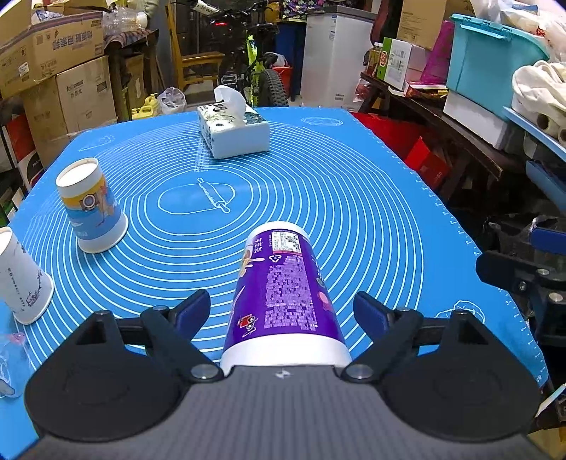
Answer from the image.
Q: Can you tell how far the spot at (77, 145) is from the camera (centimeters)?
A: About 43.2 centimeters from the camera.
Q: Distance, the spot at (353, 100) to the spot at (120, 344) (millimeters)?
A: Approximately 1496 millimeters.
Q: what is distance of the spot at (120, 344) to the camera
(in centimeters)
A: Close to 6.4 centimeters.
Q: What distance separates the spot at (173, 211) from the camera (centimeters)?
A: About 29.0 centimeters.
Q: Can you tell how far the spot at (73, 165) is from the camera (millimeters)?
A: 207 millimeters from the camera.
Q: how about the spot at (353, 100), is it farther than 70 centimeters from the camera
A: Yes.
